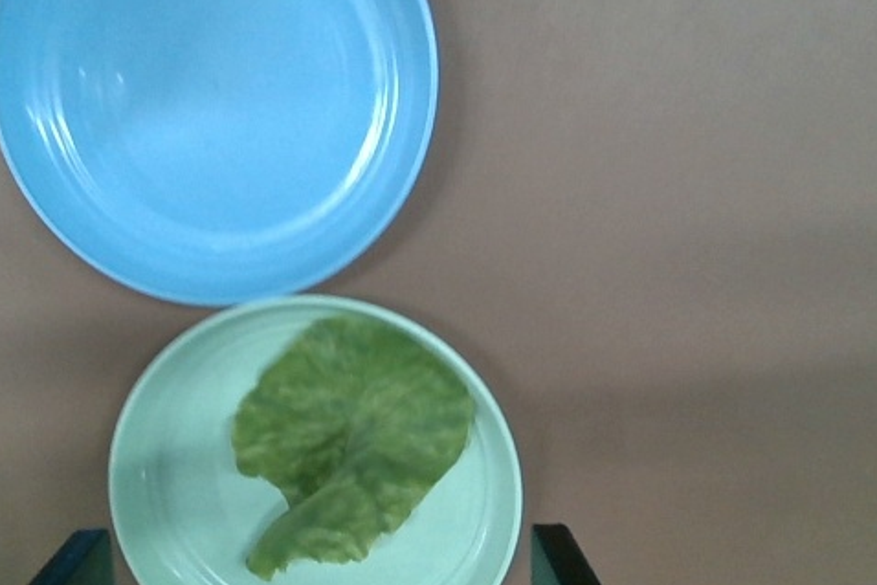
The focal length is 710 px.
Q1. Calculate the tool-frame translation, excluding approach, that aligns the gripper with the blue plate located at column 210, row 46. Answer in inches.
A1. left by 2.4 inches / up by 5.7 inches

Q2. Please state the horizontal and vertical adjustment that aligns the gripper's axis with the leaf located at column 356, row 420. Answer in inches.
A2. right by 0.2 inches / down by 1.2 inches

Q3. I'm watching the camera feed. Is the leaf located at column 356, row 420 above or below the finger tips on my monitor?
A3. above

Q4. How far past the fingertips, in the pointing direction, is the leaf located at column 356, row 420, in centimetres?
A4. 17.9 centimetres

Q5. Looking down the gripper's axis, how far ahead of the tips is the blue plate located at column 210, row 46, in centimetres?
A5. 17.5 centimetres

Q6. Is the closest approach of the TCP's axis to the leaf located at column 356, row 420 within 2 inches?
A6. yes

